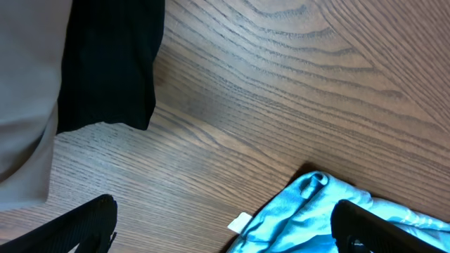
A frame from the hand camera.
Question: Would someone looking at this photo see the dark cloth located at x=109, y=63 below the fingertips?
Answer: No.

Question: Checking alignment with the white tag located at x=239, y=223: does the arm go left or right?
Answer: Easy: right.

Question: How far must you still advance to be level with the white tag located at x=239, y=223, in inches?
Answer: About 4.4 inches.

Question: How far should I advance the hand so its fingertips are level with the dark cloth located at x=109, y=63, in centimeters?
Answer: Around 3.8 centimeters forward.

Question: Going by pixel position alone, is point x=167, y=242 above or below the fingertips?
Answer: In the image, point x=167, y=242 is below the fingertips.

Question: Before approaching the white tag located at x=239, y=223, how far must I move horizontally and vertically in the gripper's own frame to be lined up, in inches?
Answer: In the gripper's own frame, pointing the fingers straight at the white tag located at x=239, y=223 calls for a shift of 0.6 inches to the right and 5.4 inches down.

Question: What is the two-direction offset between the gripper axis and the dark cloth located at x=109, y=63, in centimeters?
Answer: It's 5.4 centimeters to the left and 5.2 centimeters up in the gripper's frame.

